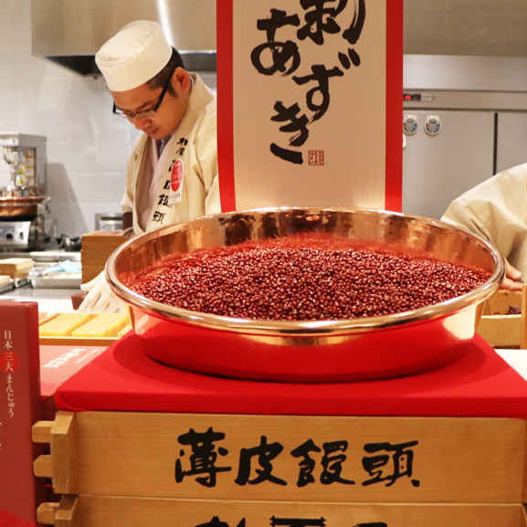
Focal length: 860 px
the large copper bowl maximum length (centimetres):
39
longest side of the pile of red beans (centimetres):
43
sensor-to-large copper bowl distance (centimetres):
85
